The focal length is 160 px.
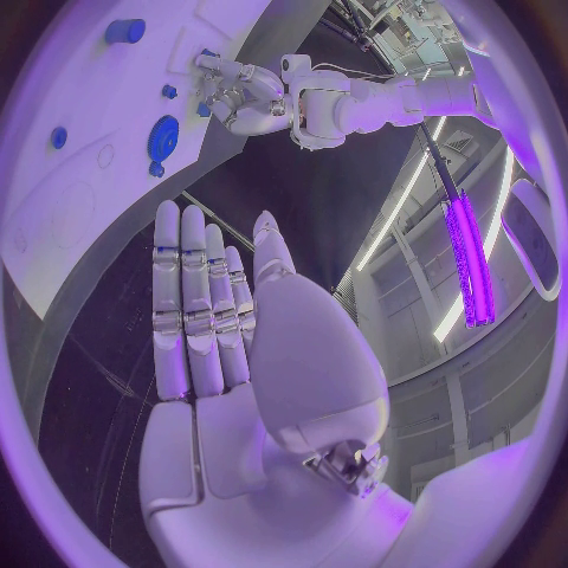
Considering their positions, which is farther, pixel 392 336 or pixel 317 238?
pixel 392 336

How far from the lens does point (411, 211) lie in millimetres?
2437

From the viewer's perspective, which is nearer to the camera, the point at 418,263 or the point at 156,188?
the point at 156,188

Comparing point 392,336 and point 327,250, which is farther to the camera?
point 392,336

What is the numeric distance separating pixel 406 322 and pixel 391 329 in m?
0.295

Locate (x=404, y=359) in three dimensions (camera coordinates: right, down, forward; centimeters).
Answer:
(199.5, 96.5, 196.7)

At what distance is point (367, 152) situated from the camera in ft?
3.099

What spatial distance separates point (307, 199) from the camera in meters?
1.084

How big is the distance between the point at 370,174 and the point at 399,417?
84.85 inches

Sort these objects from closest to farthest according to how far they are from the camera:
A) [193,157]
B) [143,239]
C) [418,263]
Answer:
1. [193,157]
2. [143,239]
3. [418,263]

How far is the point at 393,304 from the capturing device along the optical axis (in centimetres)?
244.7

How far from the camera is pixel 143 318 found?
559 millimetres

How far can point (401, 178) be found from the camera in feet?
7.899

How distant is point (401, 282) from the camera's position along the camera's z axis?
2373 millimetres

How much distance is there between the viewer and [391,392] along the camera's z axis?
145.7 centimetres

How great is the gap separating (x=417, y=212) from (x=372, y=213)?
2399 mm

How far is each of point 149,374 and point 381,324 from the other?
114.77 inches

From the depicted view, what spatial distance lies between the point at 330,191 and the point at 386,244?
2299mm

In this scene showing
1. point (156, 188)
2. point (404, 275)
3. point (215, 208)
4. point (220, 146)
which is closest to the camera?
point (156, 188)

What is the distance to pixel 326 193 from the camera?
107.5 centimetres

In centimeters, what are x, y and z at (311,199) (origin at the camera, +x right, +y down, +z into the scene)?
(24.2, -49.0, 108.7)

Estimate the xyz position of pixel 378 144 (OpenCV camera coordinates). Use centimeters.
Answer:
(77.3, -86.1, 91.9)

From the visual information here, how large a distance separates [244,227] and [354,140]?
37.97 inches
